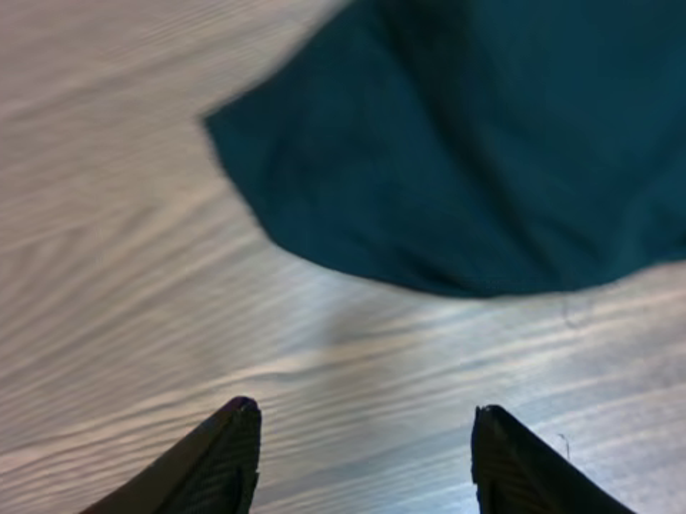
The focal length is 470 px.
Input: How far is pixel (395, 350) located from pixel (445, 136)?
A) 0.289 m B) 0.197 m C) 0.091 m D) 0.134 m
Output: D
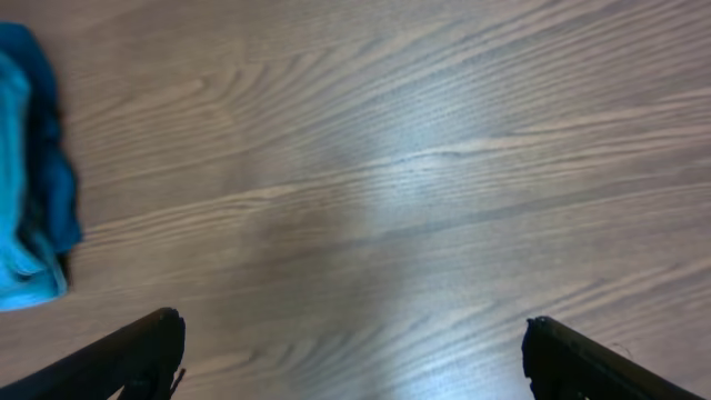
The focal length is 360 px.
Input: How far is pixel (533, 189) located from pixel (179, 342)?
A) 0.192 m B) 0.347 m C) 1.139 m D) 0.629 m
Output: B
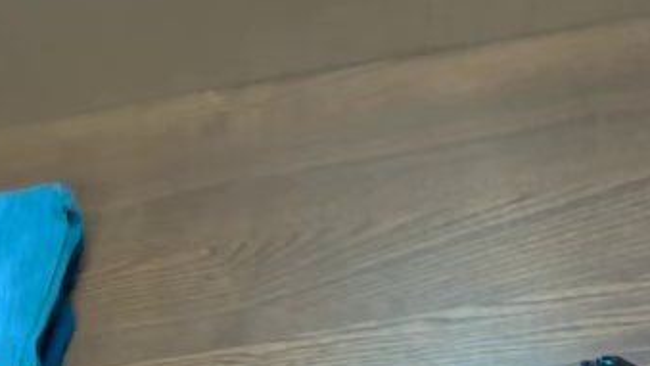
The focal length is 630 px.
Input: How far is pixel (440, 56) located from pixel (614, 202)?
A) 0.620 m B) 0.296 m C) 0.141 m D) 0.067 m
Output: B
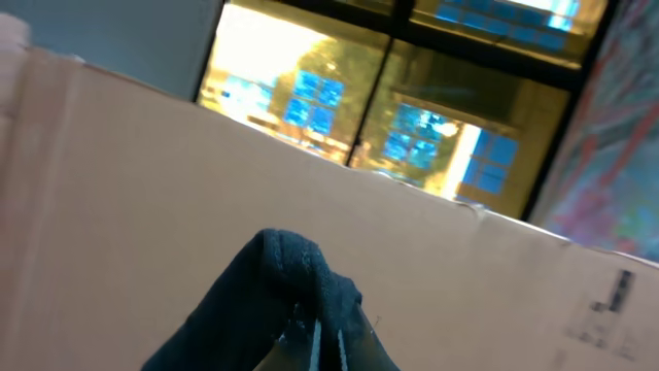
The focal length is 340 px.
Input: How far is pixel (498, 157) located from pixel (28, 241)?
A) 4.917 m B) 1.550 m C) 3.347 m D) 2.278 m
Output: D
